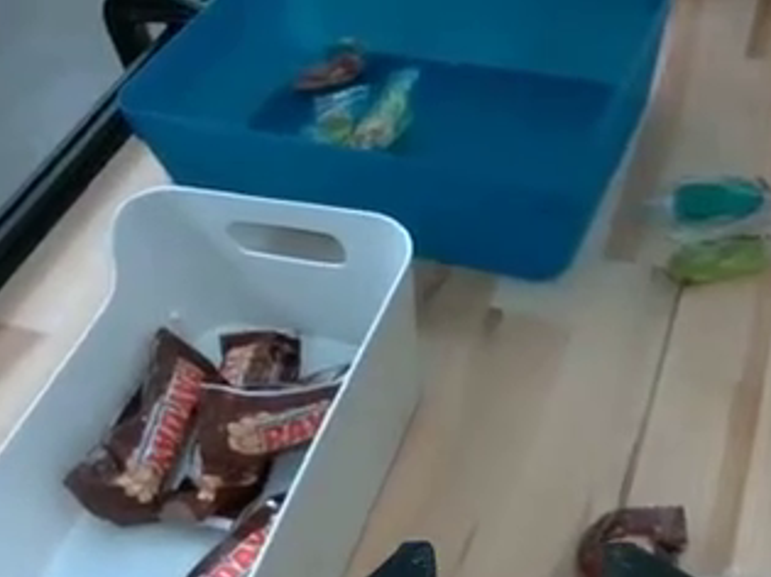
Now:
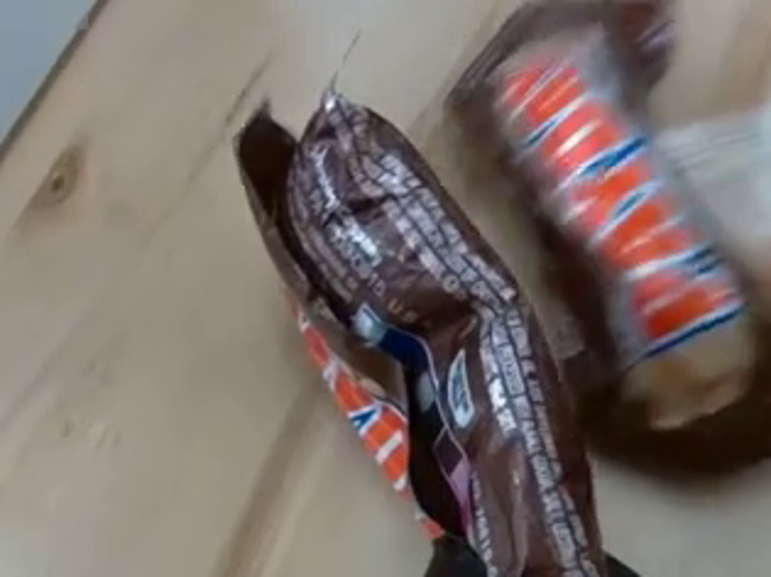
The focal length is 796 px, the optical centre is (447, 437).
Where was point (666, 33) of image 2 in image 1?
[682, 531]
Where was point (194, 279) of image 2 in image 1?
out of view
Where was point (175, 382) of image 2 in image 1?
out of view
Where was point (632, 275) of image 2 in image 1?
out of view
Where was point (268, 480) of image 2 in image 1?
out of view
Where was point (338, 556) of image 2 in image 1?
out of view
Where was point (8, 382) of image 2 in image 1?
out of view
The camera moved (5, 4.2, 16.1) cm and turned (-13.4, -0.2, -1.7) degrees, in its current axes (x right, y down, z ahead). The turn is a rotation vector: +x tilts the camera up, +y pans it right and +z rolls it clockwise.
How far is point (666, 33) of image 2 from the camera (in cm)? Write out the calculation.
In image 1: (682, 531)
Lens distortion: small
Corrected for the turn = (682, 531) rotated by (13.4, 0.2, 1.7) degrees = (685, 351)
Shift in y = 351 − 33 = 318 px
Pixels from centre = 351 − 437 = -86 px
Depth = (focal length × move down − pixels from centre × move ahead) ÷ shift = (796 × 4.2 − (-86) × 16.1) ÷ 318 = (3343.2 − (-1384.6)) ÷ 318 = 4727.8 ÷ 318 = 14.9 cm
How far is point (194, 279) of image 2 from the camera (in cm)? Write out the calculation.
In image 1: out of view, so can't triangulate
Estimated depth ≈ 14.6 cm
